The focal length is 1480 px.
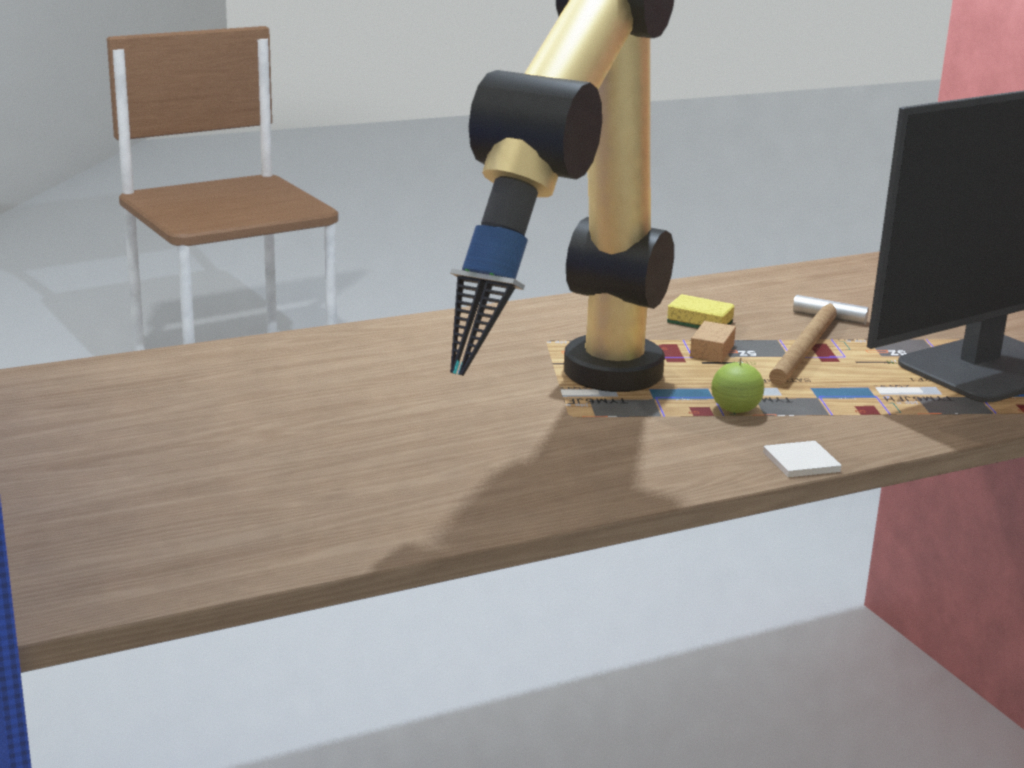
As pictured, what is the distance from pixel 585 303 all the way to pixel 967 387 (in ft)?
1.941

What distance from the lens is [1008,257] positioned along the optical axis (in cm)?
202.2

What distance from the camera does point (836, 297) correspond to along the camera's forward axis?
2.354 metres

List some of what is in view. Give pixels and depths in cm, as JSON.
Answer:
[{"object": "sponge", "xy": [699, 312], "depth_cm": 219.3}, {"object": "monitor", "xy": [955, 243], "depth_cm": 194.8}]

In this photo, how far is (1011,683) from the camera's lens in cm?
257.4

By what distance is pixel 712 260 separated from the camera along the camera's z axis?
4.890m

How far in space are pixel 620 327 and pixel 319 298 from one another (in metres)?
2.575

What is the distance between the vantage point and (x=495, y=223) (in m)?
1.589

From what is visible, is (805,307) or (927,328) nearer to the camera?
(927,328)

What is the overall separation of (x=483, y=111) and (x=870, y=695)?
150.3 centimetres

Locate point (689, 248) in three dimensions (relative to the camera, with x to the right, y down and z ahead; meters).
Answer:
(0.598, -0.456, 5.000)

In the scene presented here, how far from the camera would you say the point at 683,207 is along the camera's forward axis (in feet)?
17.884

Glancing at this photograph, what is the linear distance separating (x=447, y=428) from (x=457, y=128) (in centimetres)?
475.9

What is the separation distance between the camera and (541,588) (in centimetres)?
294.1

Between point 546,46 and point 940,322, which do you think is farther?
point 940,322

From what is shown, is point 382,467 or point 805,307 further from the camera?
point 805,307

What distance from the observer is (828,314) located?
7.258ft

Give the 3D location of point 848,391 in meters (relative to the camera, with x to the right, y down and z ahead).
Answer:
(0.454, 0.010, 2.004)
